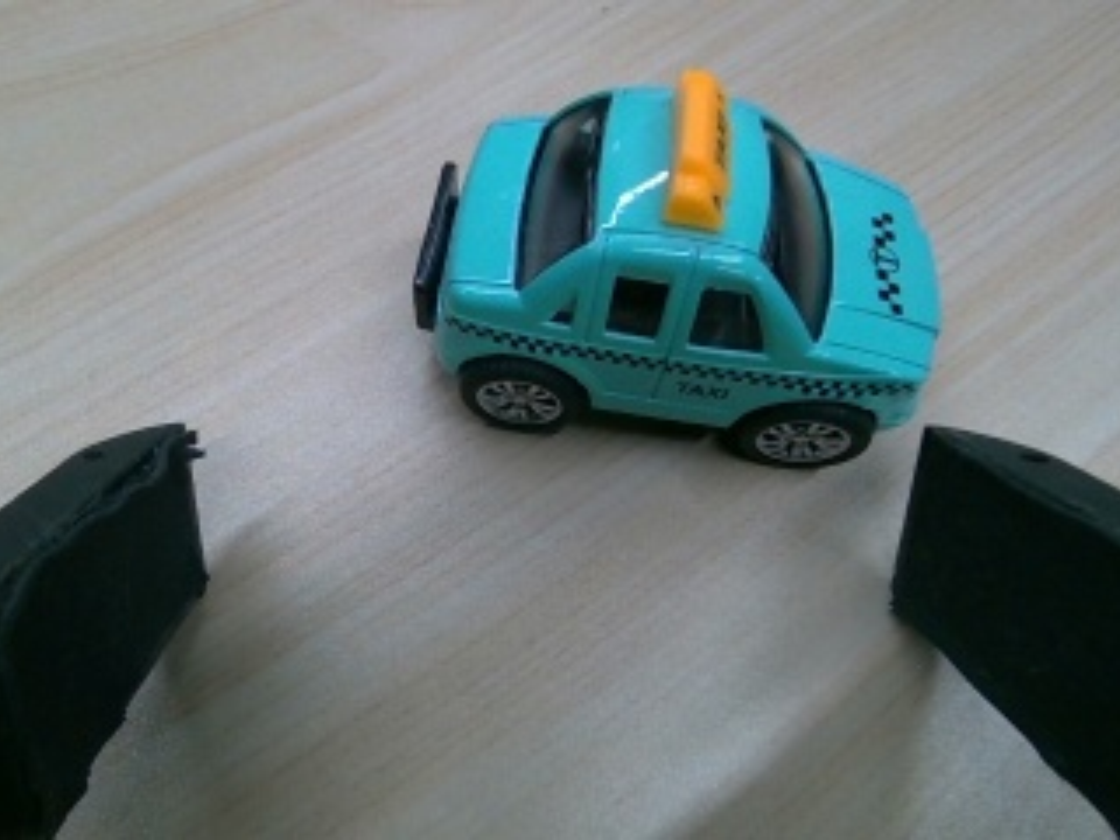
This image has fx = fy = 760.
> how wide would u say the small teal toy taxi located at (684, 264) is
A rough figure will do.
About 4 cm, judging by the image.
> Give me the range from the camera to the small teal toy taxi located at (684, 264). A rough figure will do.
Approximately 9 cm.
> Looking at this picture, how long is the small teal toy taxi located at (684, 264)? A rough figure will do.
It comes to about 7 cm.
